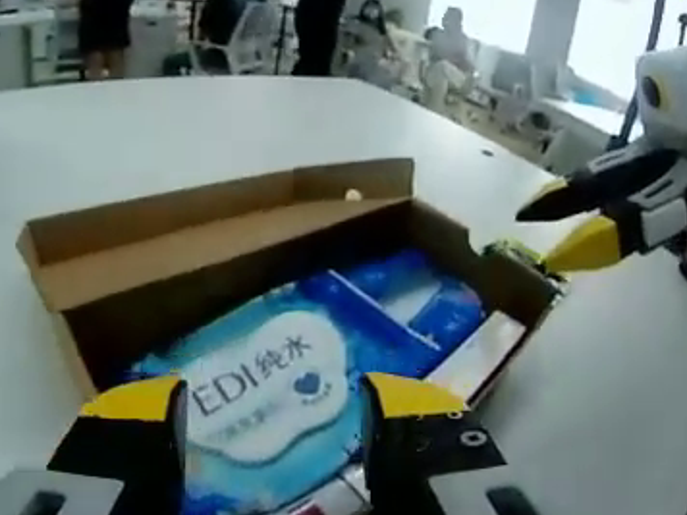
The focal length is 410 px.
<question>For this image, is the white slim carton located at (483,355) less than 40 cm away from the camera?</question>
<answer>Yes.</answer>
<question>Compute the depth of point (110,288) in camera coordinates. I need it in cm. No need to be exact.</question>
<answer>19 cm.</answer>
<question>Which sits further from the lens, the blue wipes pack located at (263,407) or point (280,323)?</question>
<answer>Point (280,323).</answer>
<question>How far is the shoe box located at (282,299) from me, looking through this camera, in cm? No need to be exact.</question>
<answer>26 cm.</answer>
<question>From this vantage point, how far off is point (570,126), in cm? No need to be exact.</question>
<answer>199 cm.</answer>
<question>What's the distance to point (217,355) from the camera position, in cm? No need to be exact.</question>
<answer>23 cm.</answer>
